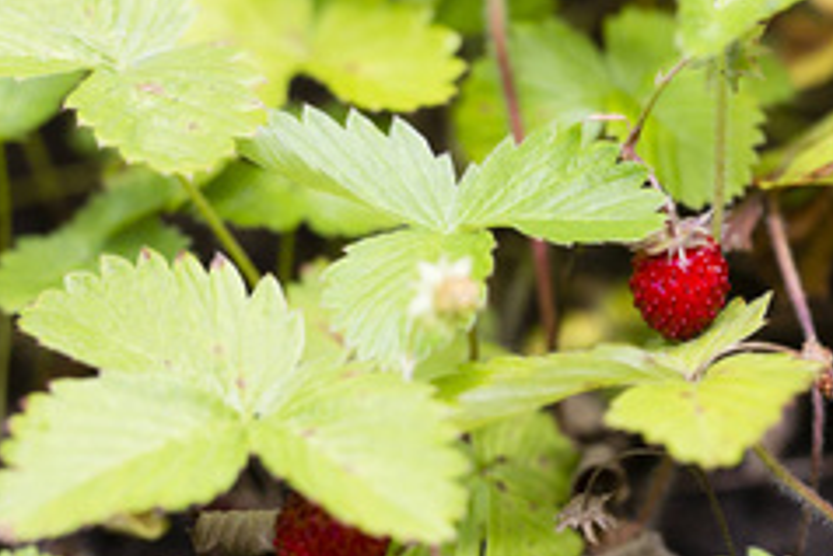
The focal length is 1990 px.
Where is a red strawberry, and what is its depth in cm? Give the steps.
Pixel: (680, 281)
Endpoints: (677, 340), (684, 222)
Size in pixels = √((684 - 677)² + (340 - 222)²) = 118 px
Actual size ≈ 1.4 cm
Distance = focal length · actual size / size in pixels = 1990 · 1.4 / 118 = 23.6 cm
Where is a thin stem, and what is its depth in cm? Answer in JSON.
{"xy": [519, 134], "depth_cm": 28.8}
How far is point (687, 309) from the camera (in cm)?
23.7
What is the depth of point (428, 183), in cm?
24.0
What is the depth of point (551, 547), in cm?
25.4
